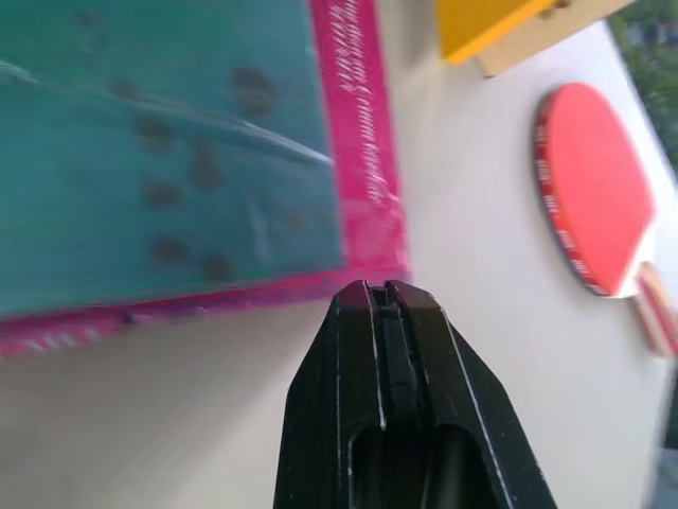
1. which one is more distant the surface at (545,105) or the surface at (441,382)
[A] the surface at (441,382)
[B] the surface at (545,105)
[B]
2. Tell me the distance from the camera to the surface at (542,117).
[A] 0.063 meters
[B] 0.169 meters
[C] 0.277 meters
[D] 0.104 meters
[C]
3. How much is the distance from the surface at (385,326) to the surface at (545,105)?
[A] 0.280 meters
[B] 0.478 meters
[C] 0.817 meters
[A]
4. Camera distance of the surface at (371,356)?
[A] 0.030 meters
[B] 0.014 meters
[C] 0.064 meters
[C]
5. For the log: distance between the surface at (398,493) and the surface at (542,117)?
[A] 0.282 meters
[B] 0.176 meters
[A]
6. How far off is the surface at (441,382) from the surface at (371,356)?
[A] 0.024 meters
[B] 0.011 meters
[B]
